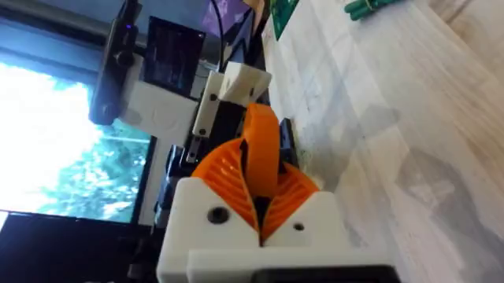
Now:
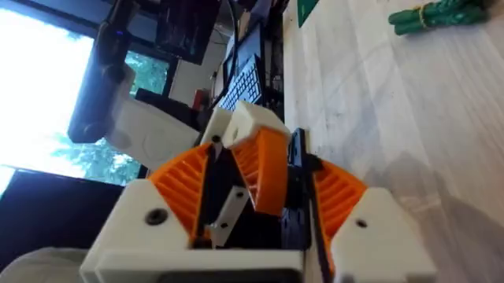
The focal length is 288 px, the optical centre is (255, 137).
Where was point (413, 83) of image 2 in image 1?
[369, 53]
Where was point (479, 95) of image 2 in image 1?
[414, 45]
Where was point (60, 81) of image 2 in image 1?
[50, 126]
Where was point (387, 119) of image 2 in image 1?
[354, 86]
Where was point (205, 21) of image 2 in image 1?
[190, 56]
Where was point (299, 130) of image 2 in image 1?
[285, 120]
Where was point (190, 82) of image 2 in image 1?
hidden
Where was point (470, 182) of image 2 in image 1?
[416, 107]
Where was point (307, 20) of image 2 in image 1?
[283, 33]
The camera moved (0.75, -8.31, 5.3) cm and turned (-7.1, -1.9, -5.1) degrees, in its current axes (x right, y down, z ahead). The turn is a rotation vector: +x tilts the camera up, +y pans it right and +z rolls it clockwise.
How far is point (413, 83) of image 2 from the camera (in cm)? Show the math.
In image 1: (369, 53)
Lens distortion: small
With the camera's turn undone = (369, 53) rotated by (7.1, 1.9, 5.1) degrees = (395, 23)
Shift in y = 23 - 83 = -60 px
Pixels from centre = 23 - 137 = -114 px
Depth = (focal length × move down - pixels from centre × move ahead) / shift = (288 × (-8.31) - (-114) × 5.3) / (-60) = (-2393.28 - (-604.2)) / (-60) = -1789.08 / (-60) = 29.8 cm
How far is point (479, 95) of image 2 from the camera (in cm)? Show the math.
In image 1: (414, 45)
Lens distortion: small
With the camera's turn undone = (414, 45) rotated by (7.1, 1.9, 5.1) degrees = (444, 18)
Shift in y = 18 - 95 = -77 px
Pixels from centre = 18 - 137 = -119 px
Depth = (focal length × move down - pixels from centre × move ahead) / shift = (288 × (-8.31) - (-119) × 5.3) / (-77) = (-2393.28 - (-630.7)) / (-77) = -1762.58 / (-77) = 22.9 cm
